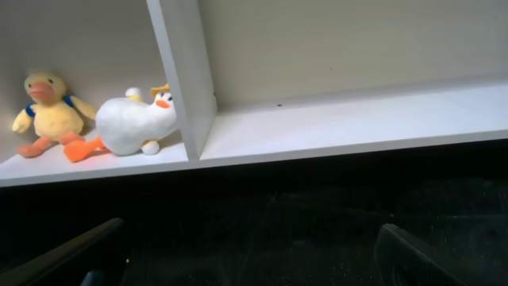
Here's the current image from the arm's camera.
Turn this photo 90° to the right: does the yellow duck plush at (57, 119) end up below or above the white duck plush at (135, 123)?
a. above
b. below
=> a.
Seen from the camera, which direction should I sweep my arm to get from the yellow duck plush at (57, 119) over to the white duck plush at (135, 123): left or right?
a. right
b. left
=> a.
